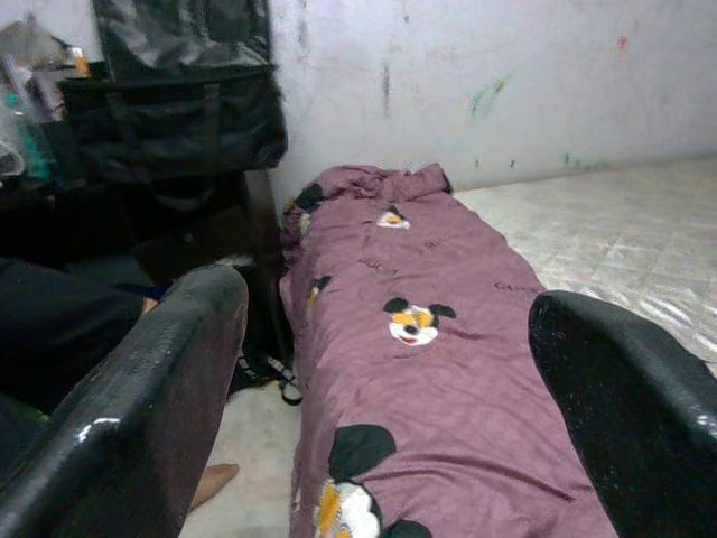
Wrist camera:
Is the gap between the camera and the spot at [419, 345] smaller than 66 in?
Yep
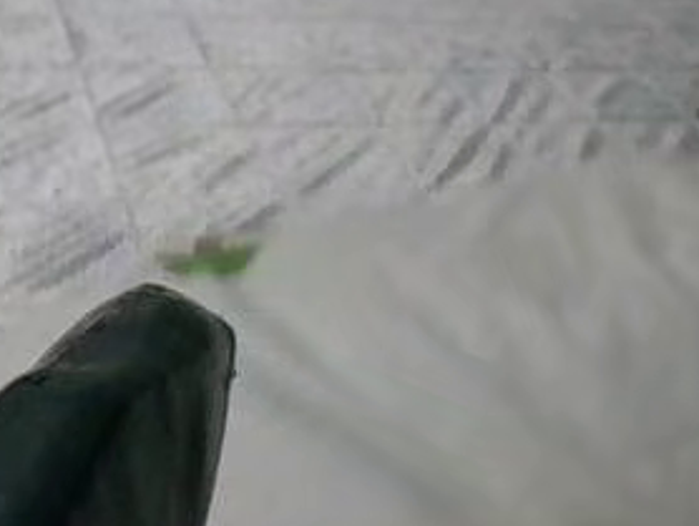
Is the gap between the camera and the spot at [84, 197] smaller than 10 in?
Nope
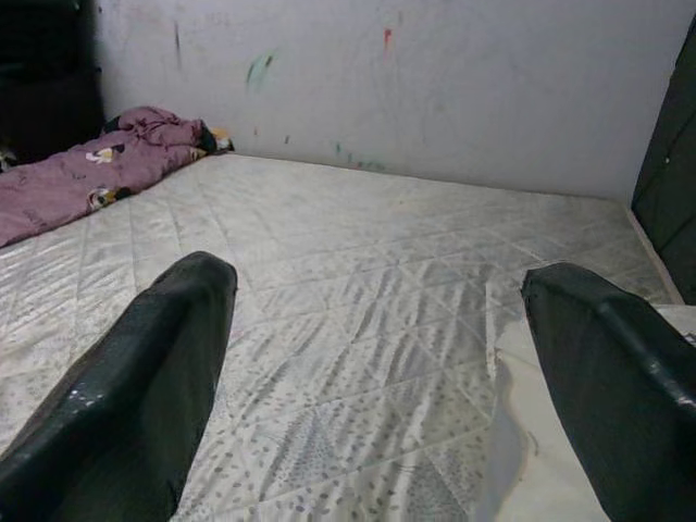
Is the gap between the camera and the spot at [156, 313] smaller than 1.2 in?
Nope
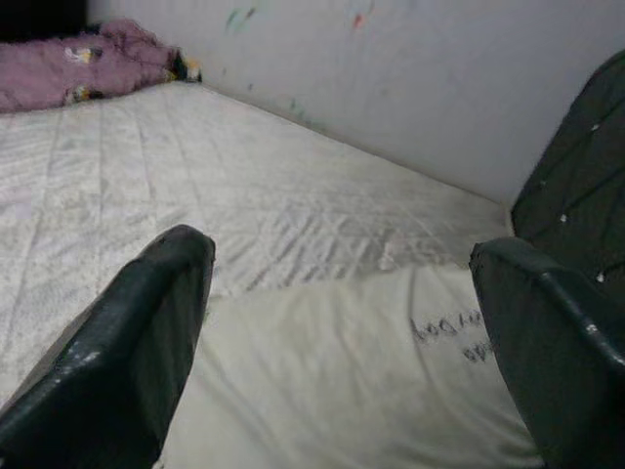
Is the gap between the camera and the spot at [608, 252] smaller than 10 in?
Nope
